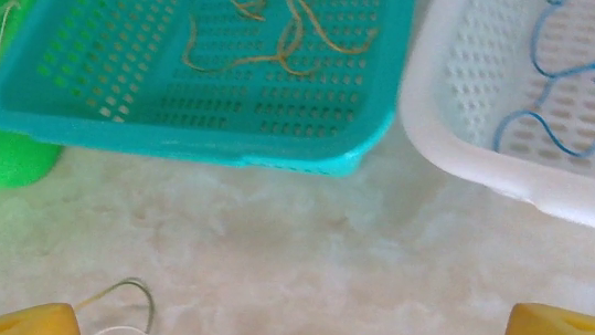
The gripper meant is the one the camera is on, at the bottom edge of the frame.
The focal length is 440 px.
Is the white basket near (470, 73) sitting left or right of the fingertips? Right.
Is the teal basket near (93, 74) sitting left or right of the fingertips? Left.
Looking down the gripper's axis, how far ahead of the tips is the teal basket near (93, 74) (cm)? 25.9 cm.
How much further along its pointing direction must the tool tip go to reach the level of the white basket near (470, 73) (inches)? 5.9 in.
